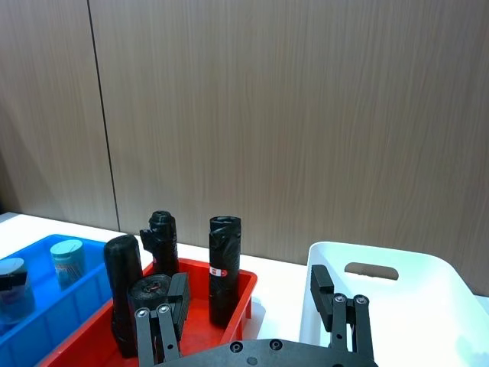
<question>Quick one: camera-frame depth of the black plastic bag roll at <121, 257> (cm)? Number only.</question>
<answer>35.5</answer>
